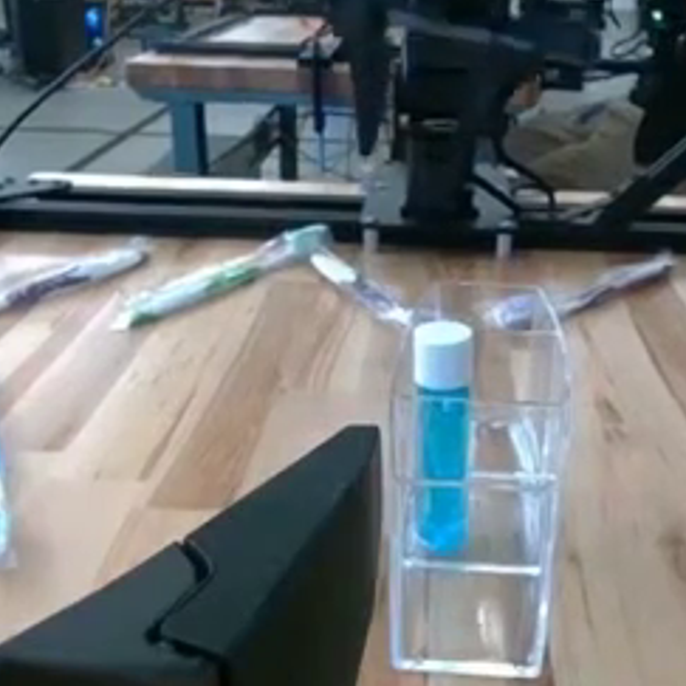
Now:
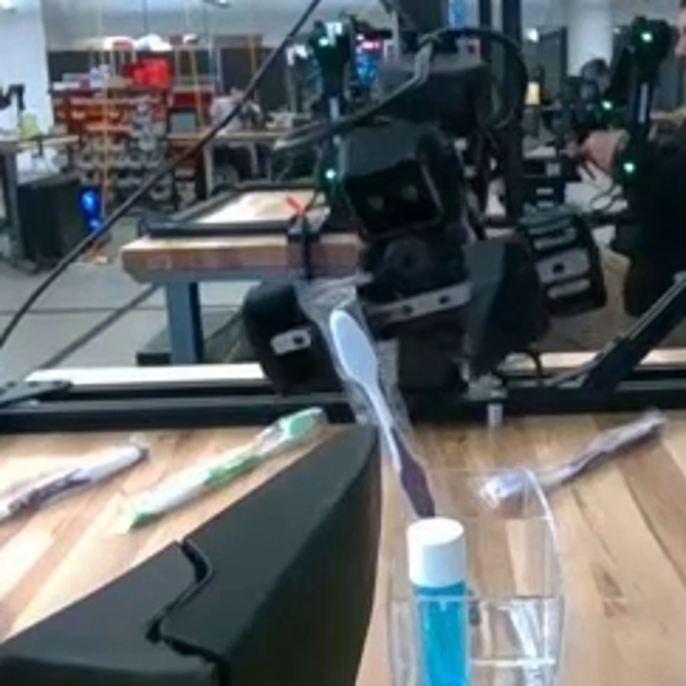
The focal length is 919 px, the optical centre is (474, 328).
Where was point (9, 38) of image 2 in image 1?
out of view
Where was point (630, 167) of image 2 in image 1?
[658, 15]
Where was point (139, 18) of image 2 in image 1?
out of view
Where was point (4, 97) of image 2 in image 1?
out of view
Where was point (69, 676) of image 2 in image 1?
on the gripper
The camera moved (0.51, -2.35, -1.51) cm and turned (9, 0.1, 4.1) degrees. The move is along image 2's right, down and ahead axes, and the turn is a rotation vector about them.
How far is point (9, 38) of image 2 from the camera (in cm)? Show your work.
Match in image 1: out of view, so can't triangulate
Depth by eye ≈ 501.3 cm
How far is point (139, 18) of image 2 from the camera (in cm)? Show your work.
Match in image 1: out of view, so can't triangulate
Depth by eye ≈ 502.9 cm
